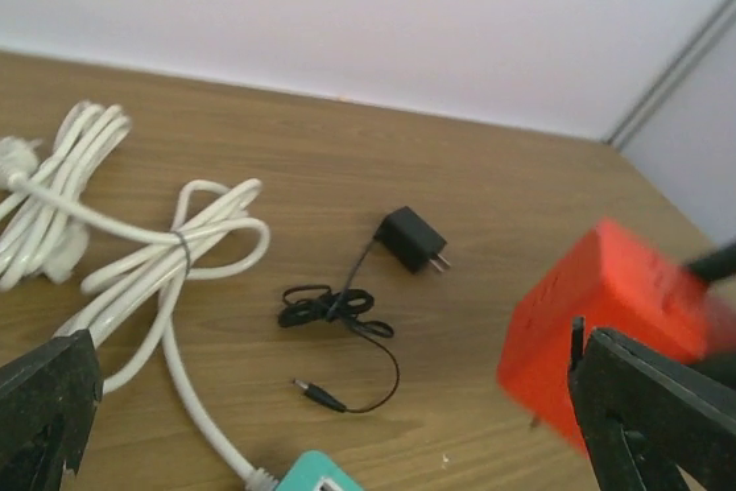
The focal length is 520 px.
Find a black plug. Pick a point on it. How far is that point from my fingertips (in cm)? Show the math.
Where the fingertips would meet: pixel (334, 365), depth ≈ 9.5 cm
Black plug: pixel (404, 232), depth ≈ 42.8 cm
Ahead = object depth - fingertip depth = 42.8 - 9.5 = 33.3 cm
Right of the fingertips ≈ 6.0 cm
Down from the fingertips ≈ 1.0 cm
Total distance = sqrt(ahead^2 + right^2 + down^2) = sqrt(33.3^2 + 6.0^2 + 1.0^2) = 33.9 cm
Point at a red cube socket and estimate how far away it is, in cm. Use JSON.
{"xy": [612, 280], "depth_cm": 16.2}
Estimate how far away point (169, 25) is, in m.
0.522
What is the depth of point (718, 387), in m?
0.067
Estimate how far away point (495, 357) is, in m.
0.395
